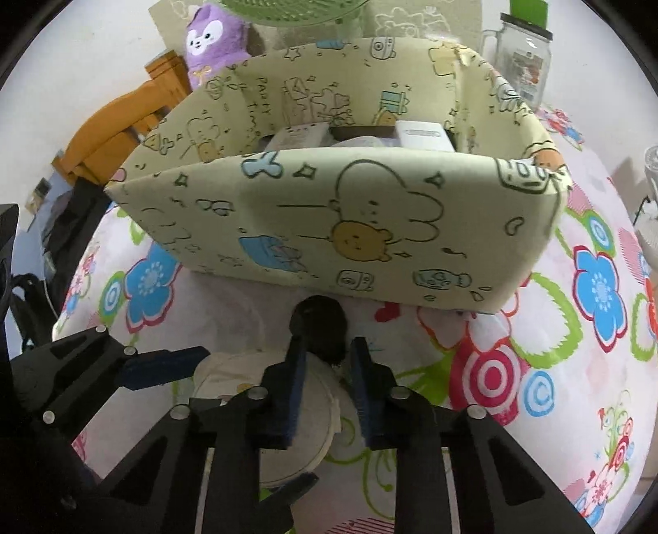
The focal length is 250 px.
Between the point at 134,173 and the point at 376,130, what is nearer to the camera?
the point at 134,173

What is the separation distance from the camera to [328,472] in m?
0.10

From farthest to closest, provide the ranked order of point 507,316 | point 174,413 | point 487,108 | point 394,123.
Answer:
point 394,123 > point 507,316 > point 487,108 > point 174,413

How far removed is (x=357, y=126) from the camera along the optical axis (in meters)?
0.18

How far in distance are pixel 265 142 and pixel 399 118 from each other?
12.2 cm

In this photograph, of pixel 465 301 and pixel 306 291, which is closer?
pixel 465 301

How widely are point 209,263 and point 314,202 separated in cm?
9.9

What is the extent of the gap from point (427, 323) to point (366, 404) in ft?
0.23

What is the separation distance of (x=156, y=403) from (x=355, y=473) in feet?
0.47

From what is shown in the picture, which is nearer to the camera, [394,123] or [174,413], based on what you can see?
[174,413]

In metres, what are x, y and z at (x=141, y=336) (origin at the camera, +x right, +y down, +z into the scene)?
(-0.151, 0.045, 0.161)

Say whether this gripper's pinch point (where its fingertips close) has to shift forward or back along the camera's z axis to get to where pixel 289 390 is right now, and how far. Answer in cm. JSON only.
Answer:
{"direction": "back", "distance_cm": 4.9}

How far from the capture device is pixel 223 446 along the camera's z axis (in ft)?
0.17

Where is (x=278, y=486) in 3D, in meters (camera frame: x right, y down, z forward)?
(-0.021, 0.088, 0.081)

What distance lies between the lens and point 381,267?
0.306 feet

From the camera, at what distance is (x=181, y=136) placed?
0.407ft

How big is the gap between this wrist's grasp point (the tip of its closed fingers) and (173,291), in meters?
0.13

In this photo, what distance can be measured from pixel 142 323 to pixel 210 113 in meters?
0.17

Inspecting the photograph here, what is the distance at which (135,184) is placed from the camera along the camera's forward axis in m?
0.08

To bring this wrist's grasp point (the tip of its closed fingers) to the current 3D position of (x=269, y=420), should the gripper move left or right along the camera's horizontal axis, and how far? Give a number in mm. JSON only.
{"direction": "left", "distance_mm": 18}

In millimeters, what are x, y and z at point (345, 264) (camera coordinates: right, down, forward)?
(7, -6, 98)

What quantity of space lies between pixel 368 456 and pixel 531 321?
122 millimetres

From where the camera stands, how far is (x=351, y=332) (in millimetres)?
135

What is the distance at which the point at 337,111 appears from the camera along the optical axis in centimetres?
17.0

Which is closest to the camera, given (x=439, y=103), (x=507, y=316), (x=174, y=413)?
(x=174, y=413)

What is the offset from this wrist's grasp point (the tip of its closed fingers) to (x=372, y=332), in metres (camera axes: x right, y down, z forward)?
(0.023, -0.009, 0.004)

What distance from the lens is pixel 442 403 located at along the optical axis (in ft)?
0.36
